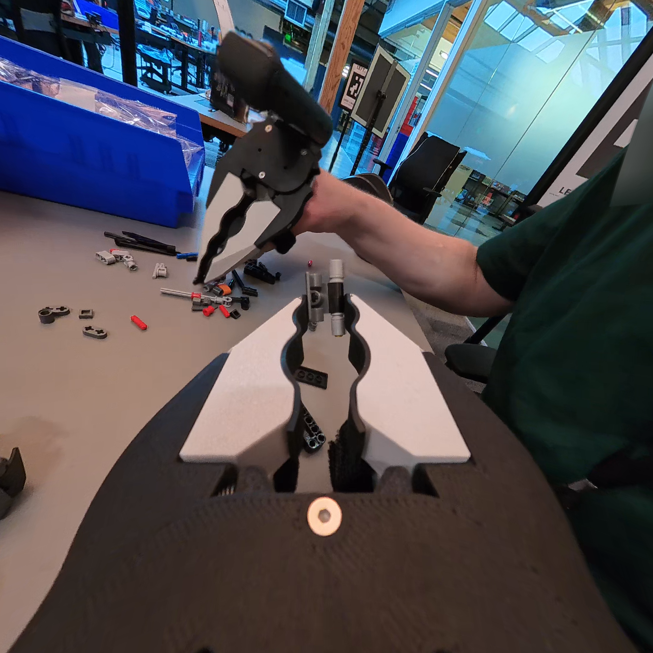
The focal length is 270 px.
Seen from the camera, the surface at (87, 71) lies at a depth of 14.5 in.
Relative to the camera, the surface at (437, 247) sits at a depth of 14.4 in.
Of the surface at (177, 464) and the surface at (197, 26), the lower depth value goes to the surface at (177, 464).
